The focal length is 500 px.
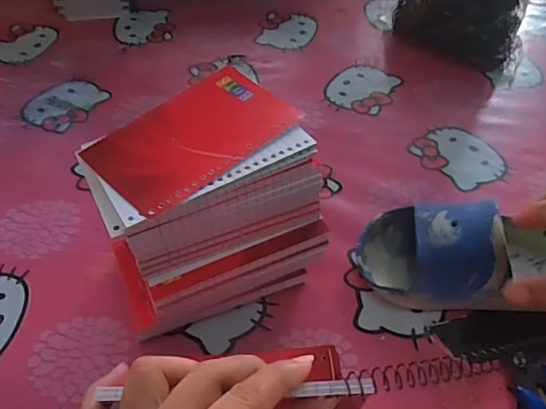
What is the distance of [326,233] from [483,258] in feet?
0.357

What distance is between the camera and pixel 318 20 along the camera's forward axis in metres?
0.630

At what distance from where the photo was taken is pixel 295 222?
1.155 feet

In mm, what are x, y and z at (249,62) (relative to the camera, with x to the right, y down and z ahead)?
(-27, -164, 572)

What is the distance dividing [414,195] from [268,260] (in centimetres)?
16.8

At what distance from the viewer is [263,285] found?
367 millimetres

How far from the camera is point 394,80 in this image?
54.7 cm

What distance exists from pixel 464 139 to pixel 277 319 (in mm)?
267

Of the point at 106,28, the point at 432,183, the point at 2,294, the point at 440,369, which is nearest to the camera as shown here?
the point at 440,369

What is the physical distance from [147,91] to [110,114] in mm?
52

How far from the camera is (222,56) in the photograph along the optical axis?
58.1 cm

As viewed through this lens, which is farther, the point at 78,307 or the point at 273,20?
the point at 273,20

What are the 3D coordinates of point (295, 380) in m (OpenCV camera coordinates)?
(0.011, 0.082, 0.230)

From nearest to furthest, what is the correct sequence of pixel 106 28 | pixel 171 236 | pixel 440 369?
pixel 171 236 → pixel 440 369 → pixel 106 28

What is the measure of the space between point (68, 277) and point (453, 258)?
0.290 metres

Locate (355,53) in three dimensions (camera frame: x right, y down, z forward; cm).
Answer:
(9.6, -17.6, 57.9)

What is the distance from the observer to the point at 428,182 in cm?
45.6

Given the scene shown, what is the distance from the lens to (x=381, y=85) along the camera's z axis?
1.776ft

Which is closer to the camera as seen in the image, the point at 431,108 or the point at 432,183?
the point at 432,183

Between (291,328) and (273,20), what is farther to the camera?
(273,20)

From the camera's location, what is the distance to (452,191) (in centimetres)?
44.8

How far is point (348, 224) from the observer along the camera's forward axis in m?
0.422

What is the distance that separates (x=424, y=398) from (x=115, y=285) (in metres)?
0.237
